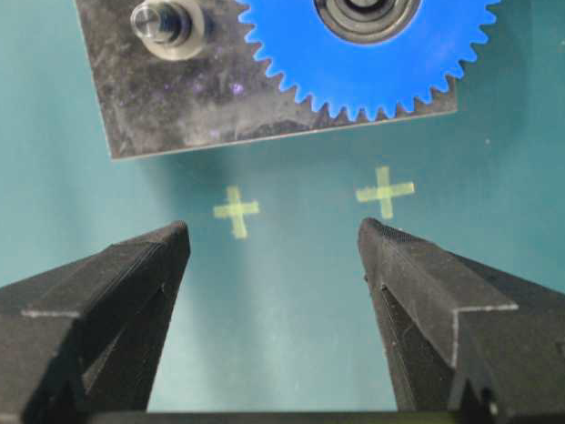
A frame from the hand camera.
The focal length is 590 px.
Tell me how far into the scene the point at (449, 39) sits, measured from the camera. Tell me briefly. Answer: About 19.5 cm from the camera.
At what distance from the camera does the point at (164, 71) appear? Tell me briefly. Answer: Roughly 24.7 cm.
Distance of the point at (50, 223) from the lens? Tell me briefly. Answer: Roughly 29.6 cm from the viewpoint.
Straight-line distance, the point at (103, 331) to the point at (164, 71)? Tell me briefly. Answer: About 16.5 cm, straight-line.
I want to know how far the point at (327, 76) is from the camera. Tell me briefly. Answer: Estimated at 19.5 cm.
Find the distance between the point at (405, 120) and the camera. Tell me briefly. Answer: That's 27.1 cm.
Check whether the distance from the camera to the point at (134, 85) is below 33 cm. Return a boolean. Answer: true
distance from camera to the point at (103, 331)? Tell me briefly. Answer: It's 10.3 cm away.
